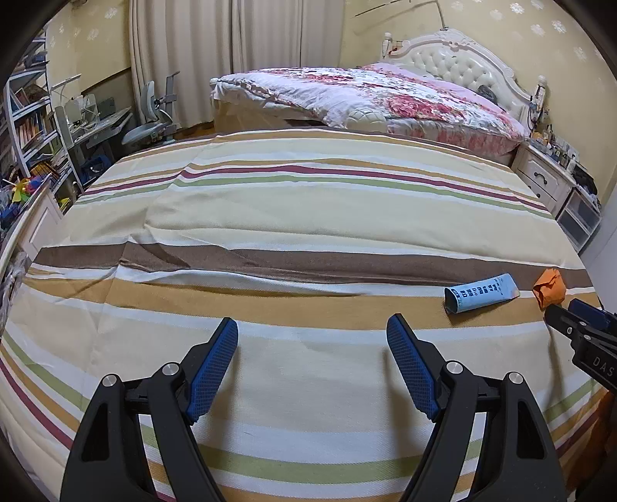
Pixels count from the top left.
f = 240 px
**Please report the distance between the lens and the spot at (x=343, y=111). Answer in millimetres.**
454 millimetres

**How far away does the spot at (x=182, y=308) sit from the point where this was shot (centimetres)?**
13.3 centimetres

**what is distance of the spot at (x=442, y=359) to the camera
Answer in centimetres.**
7.7 centimetres

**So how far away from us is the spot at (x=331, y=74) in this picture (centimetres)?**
96.9 centimetres

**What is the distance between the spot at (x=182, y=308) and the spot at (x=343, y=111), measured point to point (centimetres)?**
50.7 centimetres

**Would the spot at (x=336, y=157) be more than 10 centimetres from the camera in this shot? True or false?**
true

